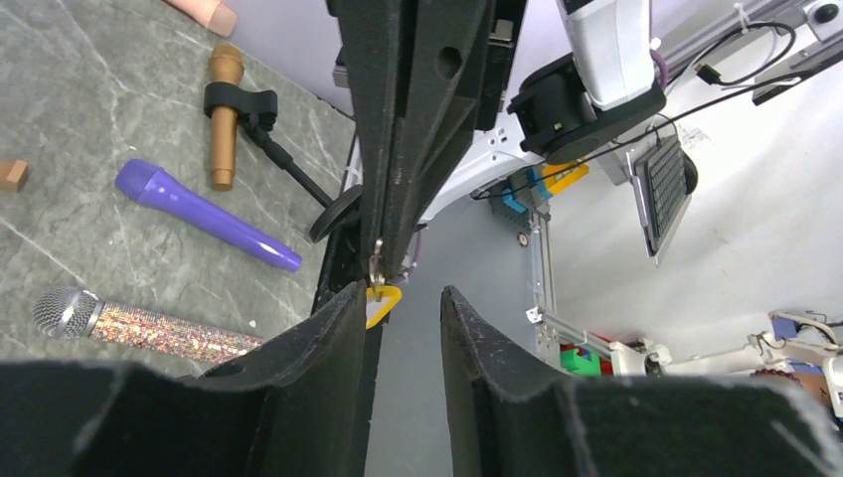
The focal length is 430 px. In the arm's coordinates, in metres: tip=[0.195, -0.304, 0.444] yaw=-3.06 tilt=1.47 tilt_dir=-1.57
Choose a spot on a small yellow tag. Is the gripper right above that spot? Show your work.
Small yellow tag: pixel (382, 303)
Spot straight below the gripper: (160, 430)
Offset right in the image ≈ 0.006 m
Offset up in the image ≈ 0.004 m
Image right, in the arm's axes = (cos(yaw), sin(yaw)) = (cos(-3.06), sin(-3.06)) = (-0.997, -0.082)
Image up, in the arm's axes = (-sin(yaw), cos(yaw)) = (0.082, -0.997)
Move = offset right × image right + offset up × image up = 0.006 × (-0.997, -0.082) + 0.004 × (0.082, -0.997) = (-0.006, -0.004) m
New position = tip + move = (0.195, -0.304) + (-0.006, -0.004) = (0.189, -0.308) m
Length of the move = √((-0.006)² + (-0.004)²) = 0.007 m
Lined up (within 0.02 m)? 0.007 < 0.02, so yes
